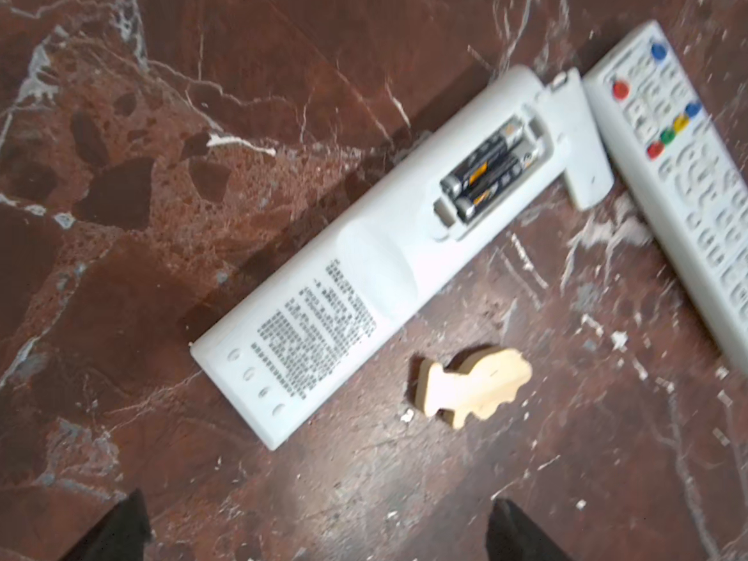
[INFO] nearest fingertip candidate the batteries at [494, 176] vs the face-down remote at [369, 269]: The face-down remote.
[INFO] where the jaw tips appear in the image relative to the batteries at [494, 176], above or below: Below.
